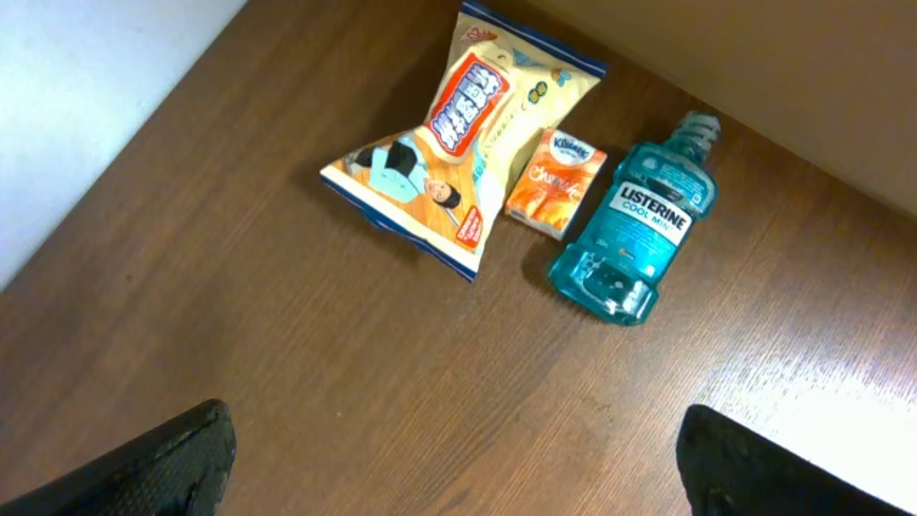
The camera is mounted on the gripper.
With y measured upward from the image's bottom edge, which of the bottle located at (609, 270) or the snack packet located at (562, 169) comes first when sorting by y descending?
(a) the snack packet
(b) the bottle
a
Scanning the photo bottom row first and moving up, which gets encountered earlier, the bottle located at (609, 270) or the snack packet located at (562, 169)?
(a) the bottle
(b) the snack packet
a
